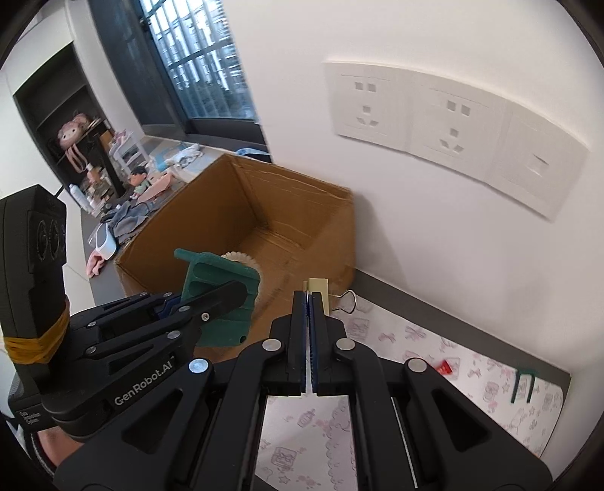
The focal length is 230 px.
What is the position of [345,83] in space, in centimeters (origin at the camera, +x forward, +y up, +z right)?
(17.8, 14.9, 4.0)

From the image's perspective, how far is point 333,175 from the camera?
29.5cm

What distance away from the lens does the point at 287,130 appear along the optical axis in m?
0.282

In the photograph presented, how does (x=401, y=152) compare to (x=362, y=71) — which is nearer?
(x=362, y=71)

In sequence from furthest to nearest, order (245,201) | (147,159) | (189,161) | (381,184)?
(147,159) > (189,161) > (245,201) > (381,184)

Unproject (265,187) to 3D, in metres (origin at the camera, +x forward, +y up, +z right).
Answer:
(0.397, 0.096, -0.064)

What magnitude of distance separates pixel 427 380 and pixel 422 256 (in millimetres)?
276

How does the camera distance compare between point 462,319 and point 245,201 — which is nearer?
point 462,319

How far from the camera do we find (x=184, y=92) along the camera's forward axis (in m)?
0.740

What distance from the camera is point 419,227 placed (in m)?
0.266

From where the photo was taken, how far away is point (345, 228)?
0.293 m

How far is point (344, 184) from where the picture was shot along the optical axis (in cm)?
29.6

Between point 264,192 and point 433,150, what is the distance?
30.0cm

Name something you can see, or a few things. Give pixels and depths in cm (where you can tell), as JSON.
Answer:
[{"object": "small green clip", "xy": [515, 387]}, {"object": "pale binder clip", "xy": [323, 289]}, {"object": "patterned mat", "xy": [471, 377], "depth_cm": 26.4}]

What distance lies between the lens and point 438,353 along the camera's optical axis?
1.014 feet

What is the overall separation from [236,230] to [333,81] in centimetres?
37.7

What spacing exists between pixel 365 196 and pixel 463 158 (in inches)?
5.66

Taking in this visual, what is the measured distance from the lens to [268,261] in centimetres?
46.6
